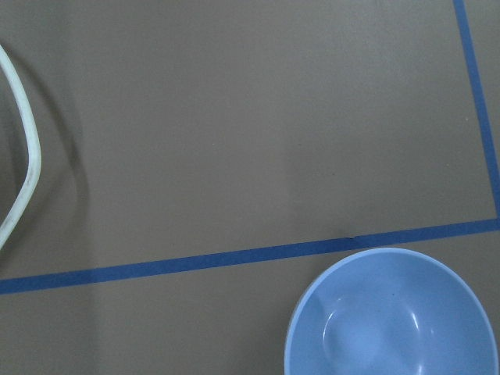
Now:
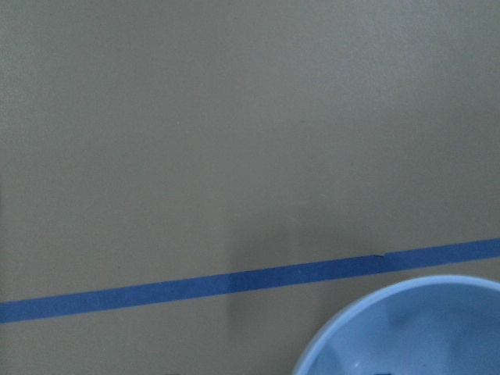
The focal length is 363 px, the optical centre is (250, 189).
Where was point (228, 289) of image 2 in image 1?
[248, 260]
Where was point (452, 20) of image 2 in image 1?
[405, 72]
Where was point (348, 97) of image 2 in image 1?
[331, 127]
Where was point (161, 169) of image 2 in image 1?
[201, 177]
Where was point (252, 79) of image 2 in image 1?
[265, 113]
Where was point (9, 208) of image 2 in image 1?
[96, 204]
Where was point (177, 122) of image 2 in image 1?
[212, 144]
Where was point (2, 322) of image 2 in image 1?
[94, 282]
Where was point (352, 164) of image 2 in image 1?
[333, 175]
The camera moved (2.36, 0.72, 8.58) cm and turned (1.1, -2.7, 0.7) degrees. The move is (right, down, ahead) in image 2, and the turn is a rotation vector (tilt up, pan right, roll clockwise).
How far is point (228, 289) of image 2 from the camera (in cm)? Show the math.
Match in image 1: (248, 260)
Lens distortion: small
Corrected for the turn = (248, 260) rotated by (-1.1, 2.7, -0.7) degrees = (266, 267)
Parallax in x = 266 − 228 = 38 px
Pixels from centre = 266 − 250 = 16 px
Depth = (focal length × move right − pixels from centre × move ahead) ÷ parallax = (363 × 2.36 − 16 × 8.58) ÷ 38 = (856.68 − 137.28) ÷ 38 = 719.4 ÷ 38 = 18.9 cm
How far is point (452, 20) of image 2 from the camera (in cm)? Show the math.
Match in image 1: (405, 72)
Lens distortion: small
Corrected for the turn = (405, 72) rotated by (-1.1, 2.7, -0.7) degrees = (423, 75)
Parallax in y = 75 − 20 = 55 px
Pixels from centre = 75 − 189 = -114 px
Depth = (focal length × move down − pixels from centre × move ahead) ÷ parallax = (363 × 0.72 − (-114) × 8.58) ÷ 55 = (261.36 − (-978.12)) ÷ 55 = 1239.48 ÷ 55 = 22.5 cm
